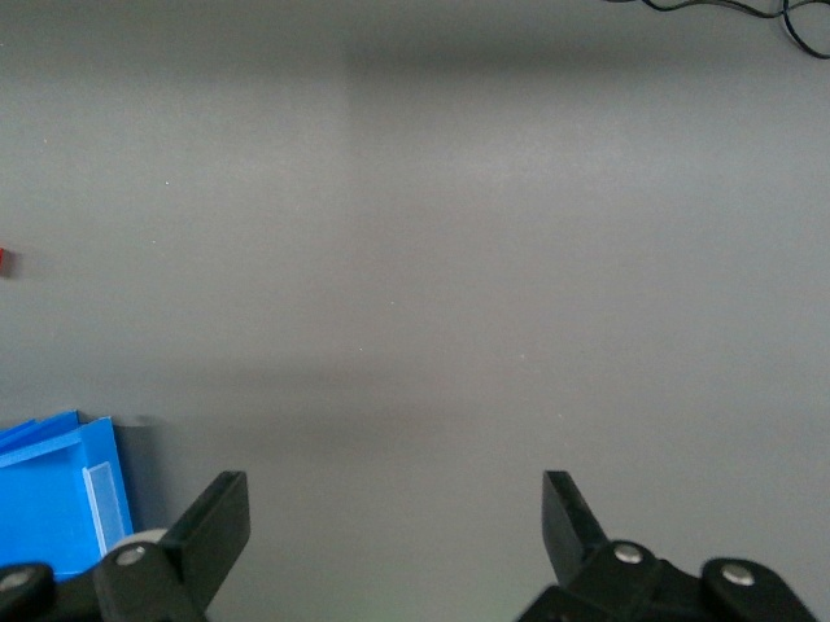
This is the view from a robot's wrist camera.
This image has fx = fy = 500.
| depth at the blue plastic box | 61 cm |
